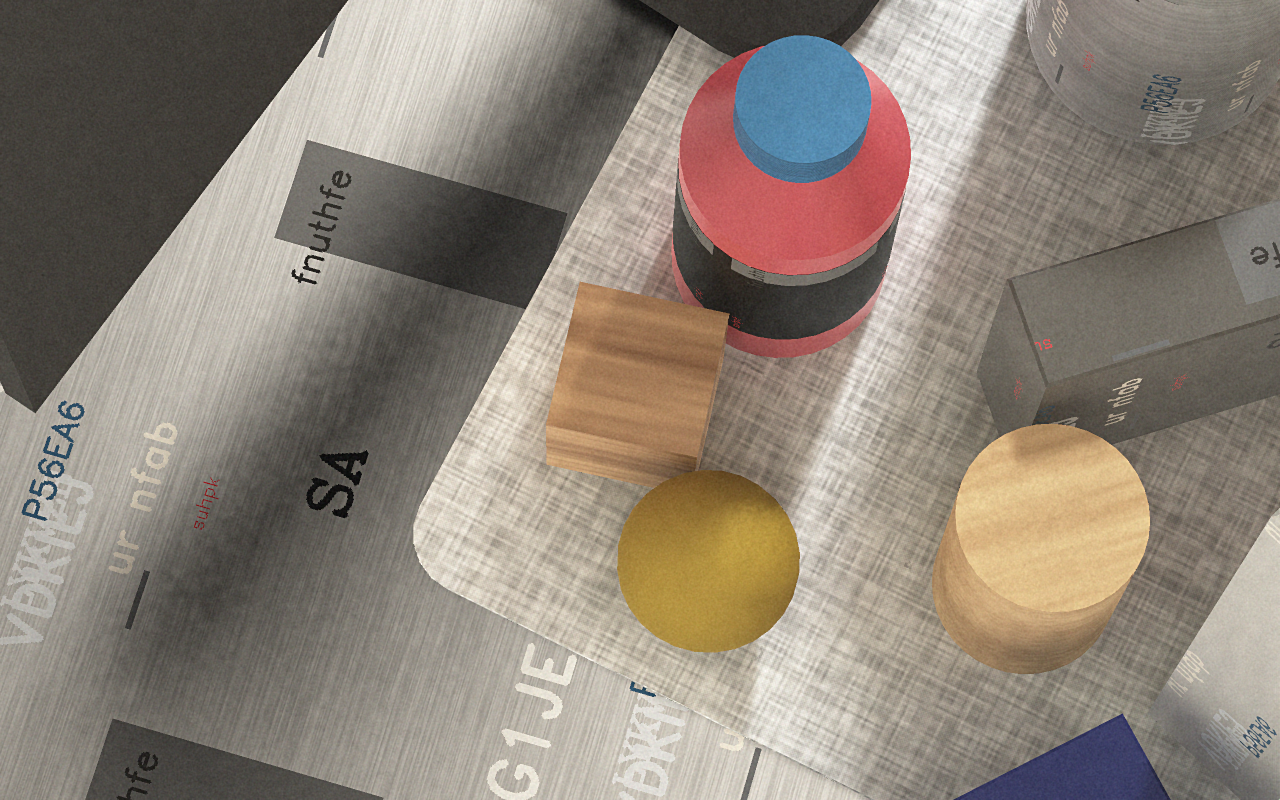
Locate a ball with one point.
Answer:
(708, 561)

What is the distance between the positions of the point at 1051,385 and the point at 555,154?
15.7 centimetres

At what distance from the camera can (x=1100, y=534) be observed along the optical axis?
0.927m

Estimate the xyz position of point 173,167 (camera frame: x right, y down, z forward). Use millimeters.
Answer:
(-99, -49, 874)

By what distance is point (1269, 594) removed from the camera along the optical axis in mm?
843

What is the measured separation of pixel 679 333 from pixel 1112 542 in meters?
0.115

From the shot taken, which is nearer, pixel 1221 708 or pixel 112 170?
pixel 112 170

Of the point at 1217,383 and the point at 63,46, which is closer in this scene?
the point at 63,46

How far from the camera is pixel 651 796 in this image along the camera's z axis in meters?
0.973

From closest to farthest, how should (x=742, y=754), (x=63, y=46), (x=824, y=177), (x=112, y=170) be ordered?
(x=63, y=46) → (x=112, y=170) → (x=824, y=177) → (x=742, y=754)

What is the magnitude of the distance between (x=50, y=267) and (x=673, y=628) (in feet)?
0.618

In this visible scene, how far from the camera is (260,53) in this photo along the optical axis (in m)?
0.882

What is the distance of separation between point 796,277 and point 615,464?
7.1 cm

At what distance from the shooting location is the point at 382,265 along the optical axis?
1.010 m

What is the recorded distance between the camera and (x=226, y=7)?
842mm

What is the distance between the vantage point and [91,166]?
824 millimetres

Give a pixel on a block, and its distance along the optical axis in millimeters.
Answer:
[635,386], 964 millimeters

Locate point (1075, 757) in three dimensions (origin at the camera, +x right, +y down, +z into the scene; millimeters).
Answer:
(98, 80, 927)

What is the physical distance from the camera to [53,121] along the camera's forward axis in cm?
78.7
